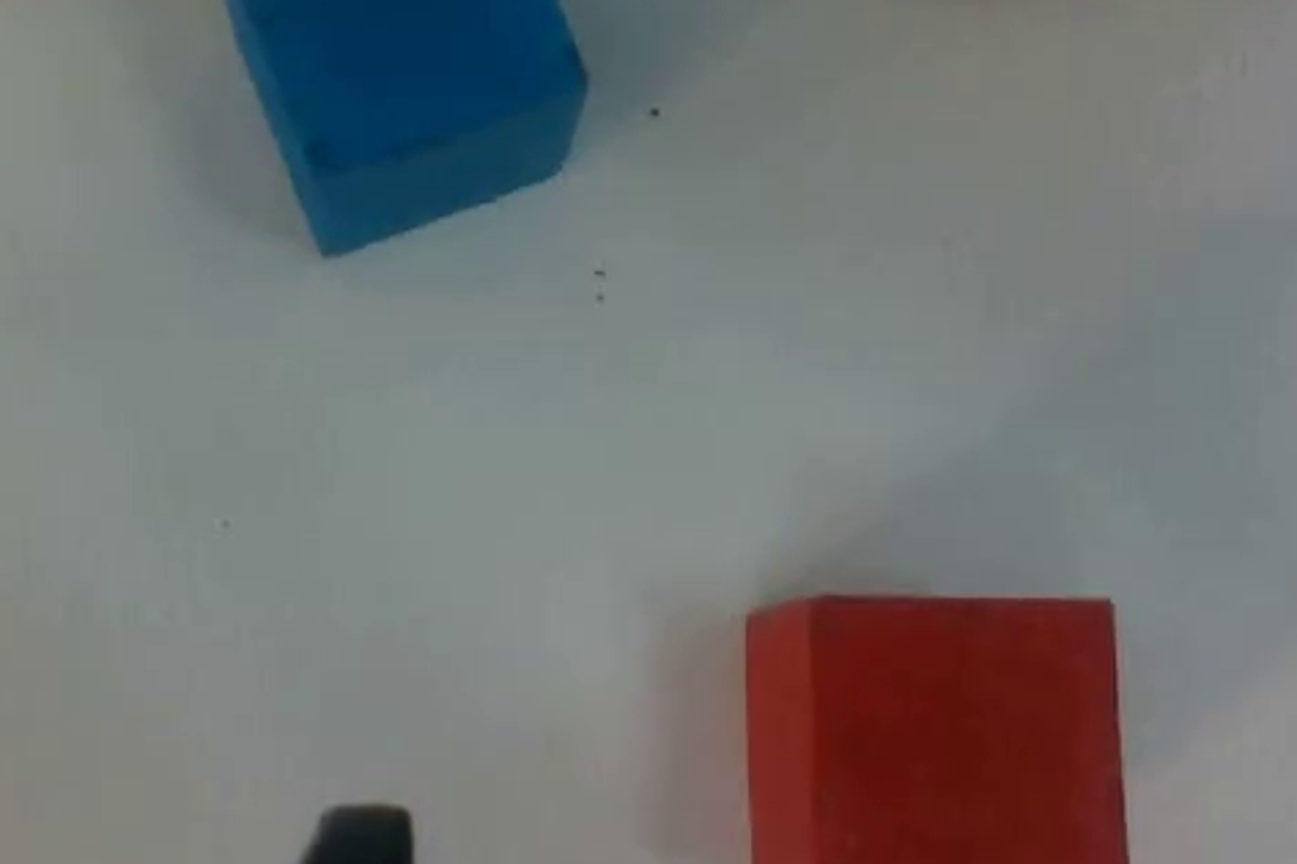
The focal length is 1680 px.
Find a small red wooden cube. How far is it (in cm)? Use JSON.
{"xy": [936, 752], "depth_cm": 26.2}
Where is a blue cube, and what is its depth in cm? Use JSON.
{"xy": [398, 34], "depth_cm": 27.9}
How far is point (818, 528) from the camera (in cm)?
31.7
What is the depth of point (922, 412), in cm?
32.1
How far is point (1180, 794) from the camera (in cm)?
31.1
